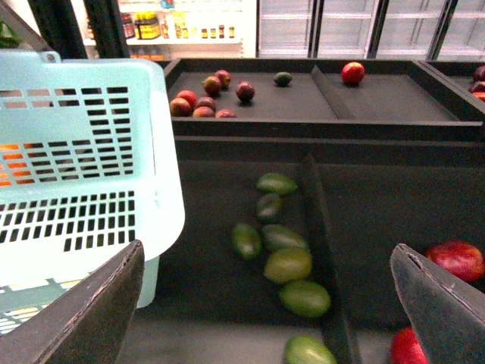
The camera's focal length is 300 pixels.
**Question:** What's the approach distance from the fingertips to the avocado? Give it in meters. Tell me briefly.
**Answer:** The remaining forward travel before the fingers are even with the avocado is 0.242 m.

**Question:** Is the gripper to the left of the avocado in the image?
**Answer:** Yes

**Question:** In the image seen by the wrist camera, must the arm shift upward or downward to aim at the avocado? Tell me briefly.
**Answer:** In this camera frame, the fingers aim at the avocado once they move down.

